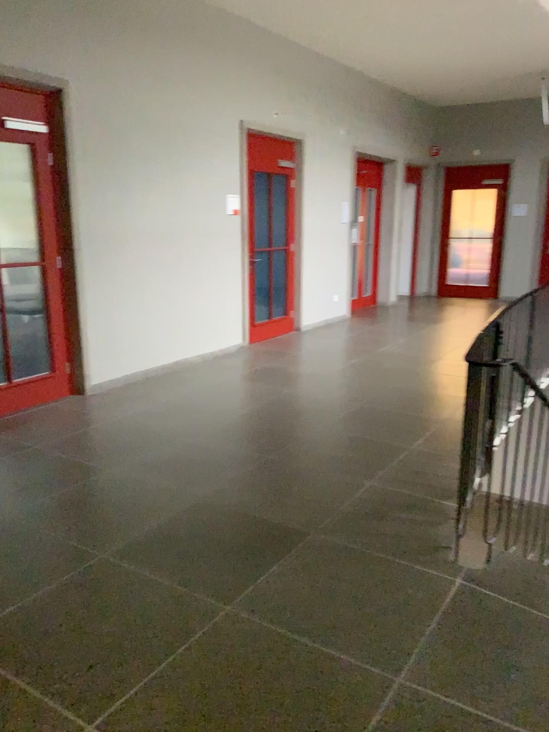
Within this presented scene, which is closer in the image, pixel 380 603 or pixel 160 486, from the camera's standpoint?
pixel 380 603

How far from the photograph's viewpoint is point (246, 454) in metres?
3.85

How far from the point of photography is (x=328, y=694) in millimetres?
1902

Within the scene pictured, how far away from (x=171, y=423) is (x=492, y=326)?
235 cm

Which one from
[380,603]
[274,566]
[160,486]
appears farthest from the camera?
[160,486]

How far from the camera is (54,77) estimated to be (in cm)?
452

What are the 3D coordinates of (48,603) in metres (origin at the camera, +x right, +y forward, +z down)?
(-0.86, 2.33, 0.94)

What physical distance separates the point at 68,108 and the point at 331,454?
3.31 m

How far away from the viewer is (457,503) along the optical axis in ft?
9.20

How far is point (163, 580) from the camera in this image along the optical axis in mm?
2484

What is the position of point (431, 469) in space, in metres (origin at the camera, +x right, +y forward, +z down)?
(0.95, 3.64, 0.67)

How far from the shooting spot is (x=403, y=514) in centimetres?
308

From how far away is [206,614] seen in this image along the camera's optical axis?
2273mm

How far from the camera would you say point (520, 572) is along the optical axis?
2.57 meters

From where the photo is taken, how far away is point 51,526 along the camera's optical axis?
292 cm

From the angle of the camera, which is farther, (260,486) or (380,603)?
(260,486)

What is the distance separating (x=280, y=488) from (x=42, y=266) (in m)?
2.67

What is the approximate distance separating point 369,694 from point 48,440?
112 inches

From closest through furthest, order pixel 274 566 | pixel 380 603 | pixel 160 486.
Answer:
pixel 380 603, pixel 274 566, pixel 160 486

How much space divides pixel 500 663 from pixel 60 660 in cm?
148

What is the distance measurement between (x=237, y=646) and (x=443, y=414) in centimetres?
298

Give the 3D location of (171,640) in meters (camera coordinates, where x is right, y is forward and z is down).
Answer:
(-0.36, 2.13, 0.99)
